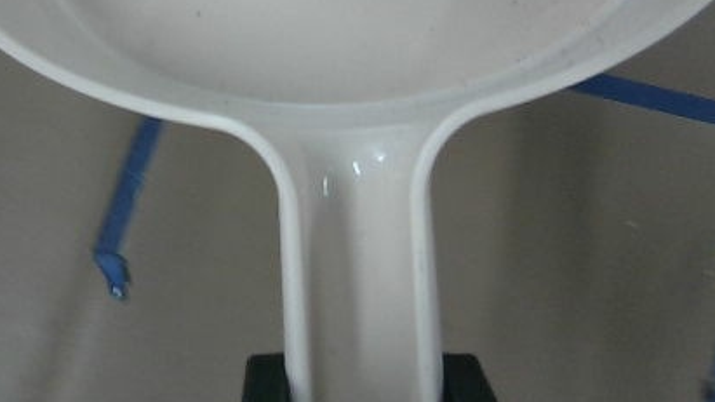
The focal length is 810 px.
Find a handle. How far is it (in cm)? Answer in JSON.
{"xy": [354, 188], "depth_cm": 15.7}
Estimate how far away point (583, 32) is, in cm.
20.6
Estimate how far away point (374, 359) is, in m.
0.146
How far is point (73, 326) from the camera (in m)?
0.323
